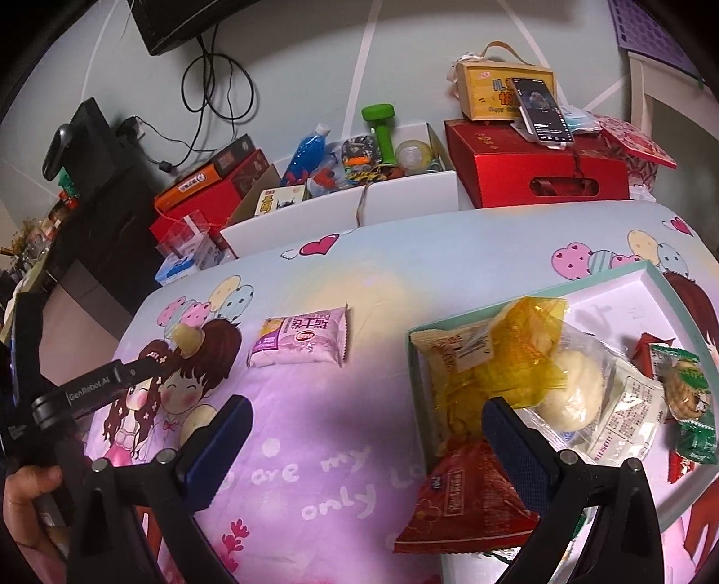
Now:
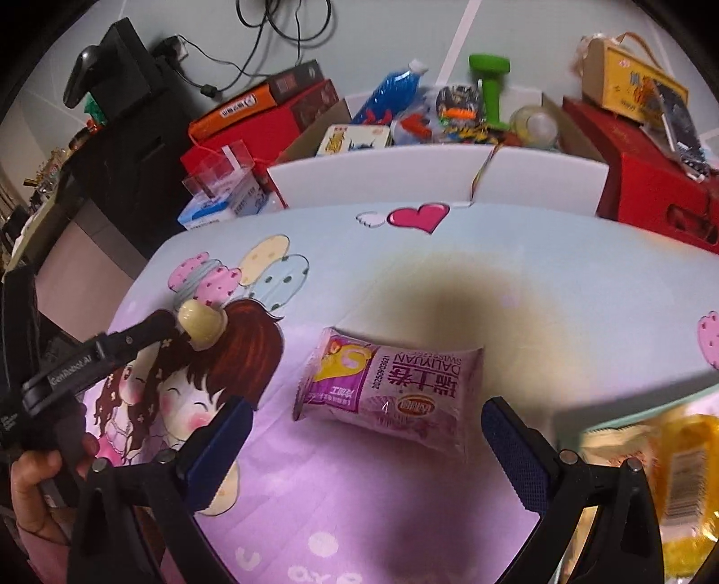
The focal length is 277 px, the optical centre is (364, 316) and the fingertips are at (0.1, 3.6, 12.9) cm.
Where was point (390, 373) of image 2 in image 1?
[292, 324]
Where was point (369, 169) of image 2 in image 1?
[289, 219]
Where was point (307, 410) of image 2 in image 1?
[253, 357]
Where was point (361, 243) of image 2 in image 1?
[284, 270]
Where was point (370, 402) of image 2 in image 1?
[282, 340]
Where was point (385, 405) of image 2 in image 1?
[290, 340]
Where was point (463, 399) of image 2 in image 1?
[333, 329]
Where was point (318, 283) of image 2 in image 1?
[259, 298]
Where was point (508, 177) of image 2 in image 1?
[380, 203]
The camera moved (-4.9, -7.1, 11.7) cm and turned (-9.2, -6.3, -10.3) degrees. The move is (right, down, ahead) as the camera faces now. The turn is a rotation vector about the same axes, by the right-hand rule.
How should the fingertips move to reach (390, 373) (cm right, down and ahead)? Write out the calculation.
In image 1: (292, 324)
Lens distortion: small
Without the rotation = (292, 324) rotated by (9.2, 6.3, 10.3) degrees = (327, 270)
Shift in y = 270 - 373 = -103 px
Pixels from centre = 270 - 316 = -46 px
Depth = (focal length · move down - pixels from centre · move ahead) / shift = (277 · (-7.1) - (-46) · 11.7) / (-103) = (-1966.7 - (-538.2)) / (-103) = -1428.5 / (-103) = 13.9 cm
Right of the camera = (x - centre x) · depth / focal length = (390 - 364) · 13.9 / 277 = 1.3 cm
Down from the camera = (y - centre y) · depth / focal length = (373 - 316) · 13.9 / 277 = 2.9 cm
From the fingertips = (right, down, depth) - fingertips = (1.3, 2.9, 13.9) - (0.1, 3.6, 12.9) = (1.2, -0.7, 1.0) cm
Between the fingers? maybe
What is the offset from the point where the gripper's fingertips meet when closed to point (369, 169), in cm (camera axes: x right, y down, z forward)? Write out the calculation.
In image 1: (289, 219)
Lens distortion: too large to triangulate
Estimated depth ≈ 27.3 cm
Right of the camera ≈ 0.5 cm
Down from the camera ≈ -16.2 cm
From the fingertips = (right, down, depth) - fingertips = (0.5, -16.2, 27.3) - (0.1, 3.6, 12.9) = (0.4, -19.8, 14.4) cm
Between the fingers? no
